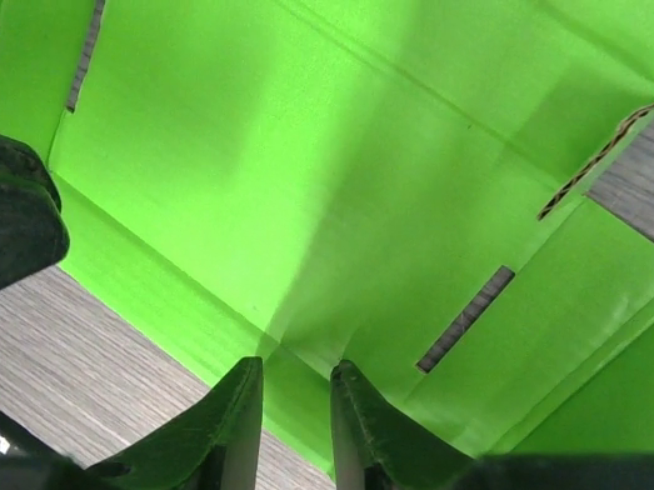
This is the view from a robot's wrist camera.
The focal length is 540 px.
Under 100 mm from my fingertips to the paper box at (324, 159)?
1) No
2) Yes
2)
